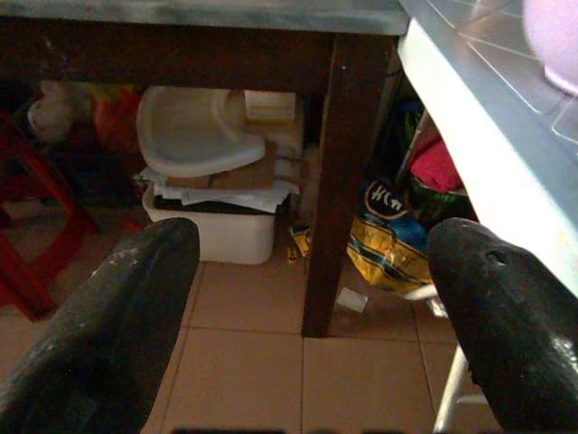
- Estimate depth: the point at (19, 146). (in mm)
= 788
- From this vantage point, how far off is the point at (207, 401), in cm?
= 76.8
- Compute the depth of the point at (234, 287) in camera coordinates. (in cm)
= 96.9
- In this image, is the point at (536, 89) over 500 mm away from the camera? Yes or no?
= No.
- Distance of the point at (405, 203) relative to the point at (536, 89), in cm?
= 63.0
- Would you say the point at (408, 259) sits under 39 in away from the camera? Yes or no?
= Yes.
